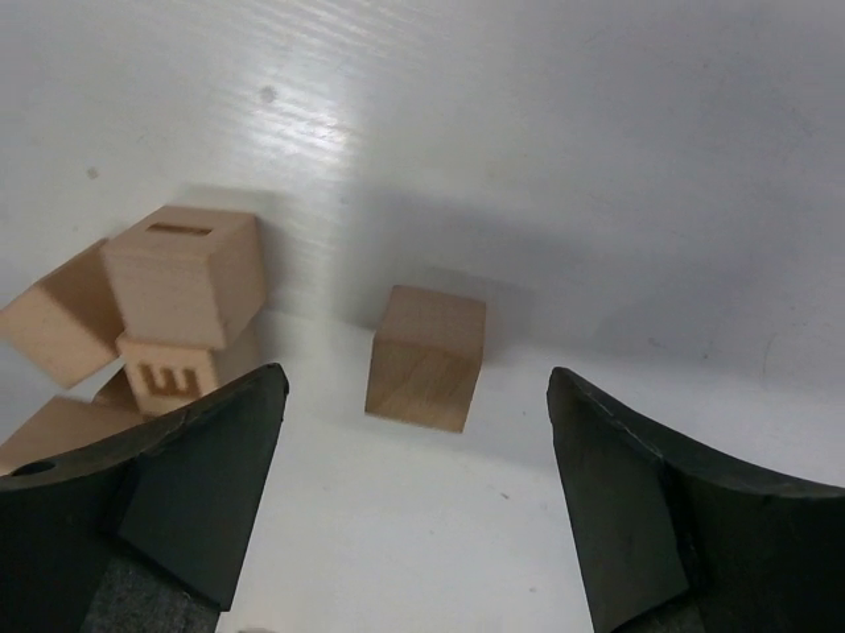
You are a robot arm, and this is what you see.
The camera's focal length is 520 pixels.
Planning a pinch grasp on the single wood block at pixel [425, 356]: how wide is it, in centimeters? Approximately 2.9 centimeters.
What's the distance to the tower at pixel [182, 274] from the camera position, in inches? Approximately 5.3 inches.
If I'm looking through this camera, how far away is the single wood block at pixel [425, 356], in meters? Approximately 0.139 meters.
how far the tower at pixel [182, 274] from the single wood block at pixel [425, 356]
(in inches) Approximately 2.6 inches.
